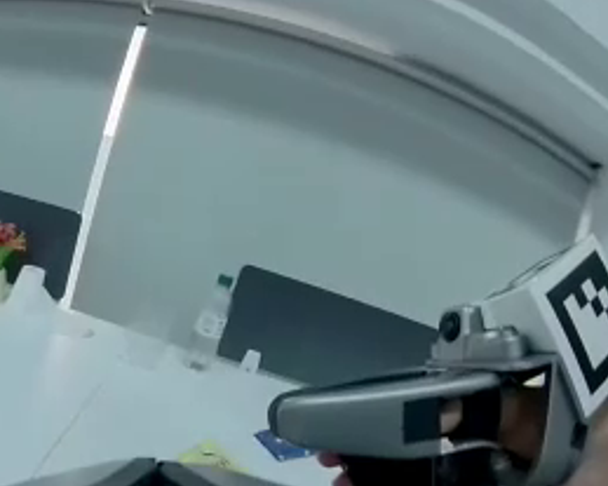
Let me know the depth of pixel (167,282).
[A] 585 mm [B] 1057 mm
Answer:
B
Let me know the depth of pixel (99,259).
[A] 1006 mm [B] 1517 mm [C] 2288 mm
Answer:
A
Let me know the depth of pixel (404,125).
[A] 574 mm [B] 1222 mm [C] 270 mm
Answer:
B
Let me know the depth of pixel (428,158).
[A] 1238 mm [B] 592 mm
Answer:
A
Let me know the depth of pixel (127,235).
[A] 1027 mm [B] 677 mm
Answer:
A
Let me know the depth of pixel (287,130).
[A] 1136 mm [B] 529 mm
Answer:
A
